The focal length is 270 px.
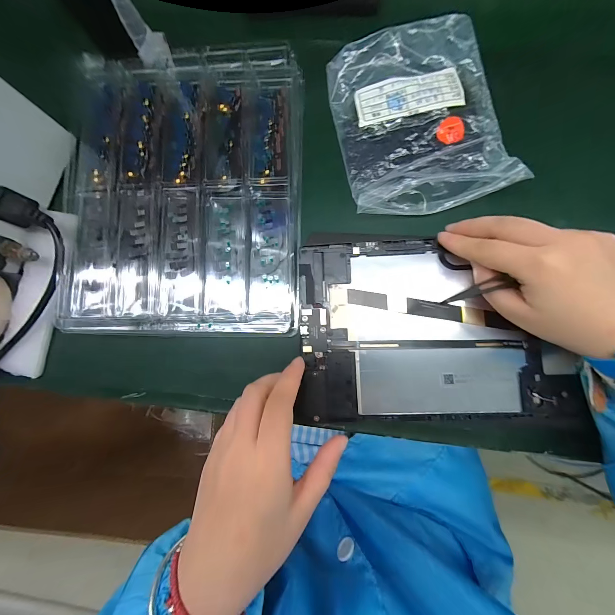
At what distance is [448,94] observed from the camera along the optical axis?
9.62 inches

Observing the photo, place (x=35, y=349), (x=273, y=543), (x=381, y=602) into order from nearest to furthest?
(x=273, y=543) → (x=381, y=602) → (x=35, y=349)

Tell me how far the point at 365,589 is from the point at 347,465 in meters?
0.156

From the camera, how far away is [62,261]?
242 mm

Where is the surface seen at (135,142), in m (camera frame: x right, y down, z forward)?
(-0.165, -0.158, 0.258)

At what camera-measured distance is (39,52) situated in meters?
0.229

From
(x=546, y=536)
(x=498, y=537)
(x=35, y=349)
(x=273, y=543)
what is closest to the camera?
(x=273, y=543)

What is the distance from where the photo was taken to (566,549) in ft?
2.428

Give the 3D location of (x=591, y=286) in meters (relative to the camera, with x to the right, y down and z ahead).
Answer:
(0.169, -0.012, 0.160)

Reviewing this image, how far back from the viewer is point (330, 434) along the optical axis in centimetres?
41.3

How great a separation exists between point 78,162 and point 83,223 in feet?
0.184

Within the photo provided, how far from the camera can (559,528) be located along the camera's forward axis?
2.501 feet

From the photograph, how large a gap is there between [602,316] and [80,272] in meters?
0.401

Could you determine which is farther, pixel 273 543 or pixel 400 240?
pixel 400 240

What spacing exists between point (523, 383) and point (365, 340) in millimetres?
129

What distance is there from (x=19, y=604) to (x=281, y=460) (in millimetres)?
1135

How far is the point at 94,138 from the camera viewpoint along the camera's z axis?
10.15 inches

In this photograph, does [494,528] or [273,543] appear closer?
[273,543]

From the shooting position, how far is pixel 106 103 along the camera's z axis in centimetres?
25.9

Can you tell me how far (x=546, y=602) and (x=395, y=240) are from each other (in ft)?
3.797

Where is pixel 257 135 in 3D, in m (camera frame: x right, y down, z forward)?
(-0.049, -0.169, 0.263)

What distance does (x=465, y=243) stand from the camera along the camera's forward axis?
20.3cm

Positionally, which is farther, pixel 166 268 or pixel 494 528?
pixel 494 528
